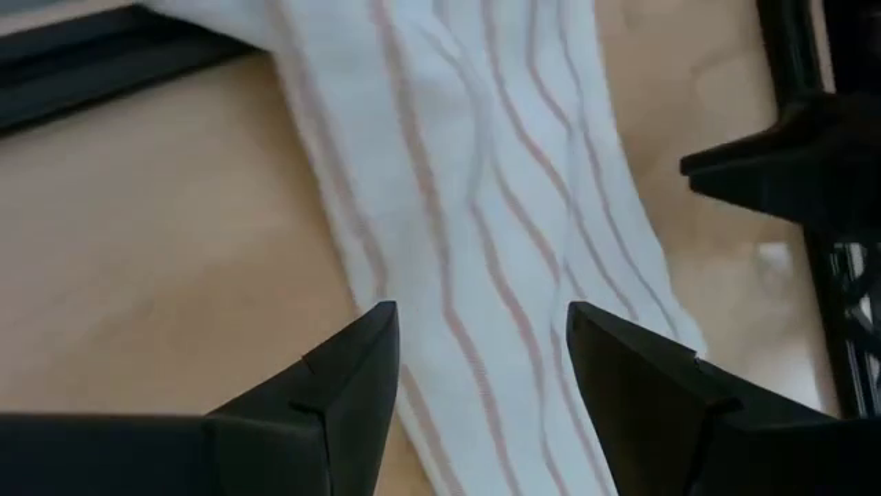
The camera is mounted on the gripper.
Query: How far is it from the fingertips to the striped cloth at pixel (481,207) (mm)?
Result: 124 mm
